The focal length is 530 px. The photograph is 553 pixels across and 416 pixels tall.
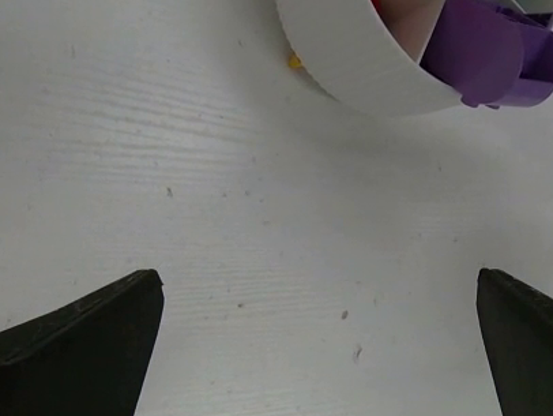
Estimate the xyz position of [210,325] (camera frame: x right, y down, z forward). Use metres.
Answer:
(-0.035, 0.064, 0.293)

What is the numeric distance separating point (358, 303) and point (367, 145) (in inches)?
4.03

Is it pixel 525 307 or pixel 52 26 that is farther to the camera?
pixel 52 26

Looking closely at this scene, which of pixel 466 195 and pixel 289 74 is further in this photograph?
pixel 466 195

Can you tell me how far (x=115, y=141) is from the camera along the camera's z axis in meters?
0.275

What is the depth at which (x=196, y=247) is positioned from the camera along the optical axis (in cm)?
29.2

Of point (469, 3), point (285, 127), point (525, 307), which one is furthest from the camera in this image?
point (285, 127)

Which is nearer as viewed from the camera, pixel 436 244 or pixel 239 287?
pixel 239 287

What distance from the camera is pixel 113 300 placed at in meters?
0.125

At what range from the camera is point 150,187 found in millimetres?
282

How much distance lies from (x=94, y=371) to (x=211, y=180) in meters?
0.189

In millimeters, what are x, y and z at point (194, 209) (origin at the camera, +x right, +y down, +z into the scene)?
(-43, 1, 292)

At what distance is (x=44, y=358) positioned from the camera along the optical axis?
97mm

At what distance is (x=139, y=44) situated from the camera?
11.13 inches

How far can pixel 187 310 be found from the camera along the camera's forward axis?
0.943 ft

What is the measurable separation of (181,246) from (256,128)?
7.9cm

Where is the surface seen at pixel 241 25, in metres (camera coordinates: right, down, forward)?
(-0.019, -0.103, 0.308)

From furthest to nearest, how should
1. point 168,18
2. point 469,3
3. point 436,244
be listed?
1. point 436,244
2. point 168,18
3. point 469,3

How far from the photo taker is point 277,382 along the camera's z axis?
12.17 inches

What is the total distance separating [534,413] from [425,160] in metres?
0.280

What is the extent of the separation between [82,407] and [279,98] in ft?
0.774

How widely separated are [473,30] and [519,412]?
0.185 metres

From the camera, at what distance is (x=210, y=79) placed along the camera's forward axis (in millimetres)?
299
